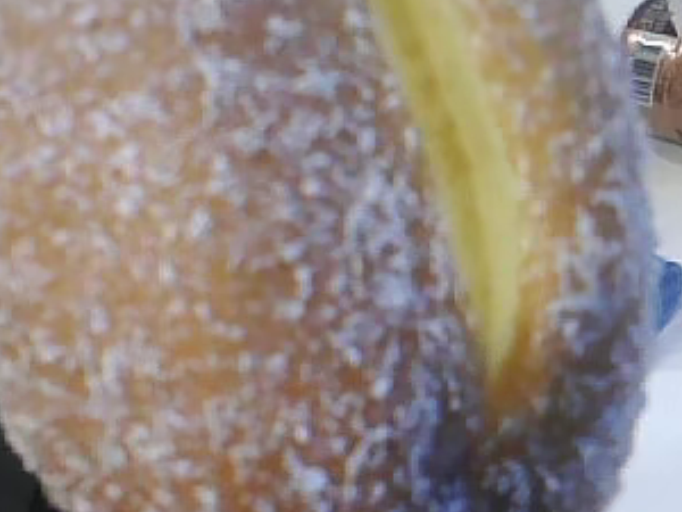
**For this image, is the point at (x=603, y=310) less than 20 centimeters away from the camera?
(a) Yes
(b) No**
(a) Yes

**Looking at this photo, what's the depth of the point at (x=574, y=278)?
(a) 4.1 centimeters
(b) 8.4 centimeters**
(b) 8.4 centimeters

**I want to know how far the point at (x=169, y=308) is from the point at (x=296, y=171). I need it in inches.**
0.5 inches

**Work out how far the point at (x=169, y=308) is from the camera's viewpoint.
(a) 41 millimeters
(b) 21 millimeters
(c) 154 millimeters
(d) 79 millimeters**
(d) 79 millimeters

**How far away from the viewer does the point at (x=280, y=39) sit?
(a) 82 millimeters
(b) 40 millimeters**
(a) 82 millimeters

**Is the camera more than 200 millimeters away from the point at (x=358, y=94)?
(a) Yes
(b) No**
(b) No

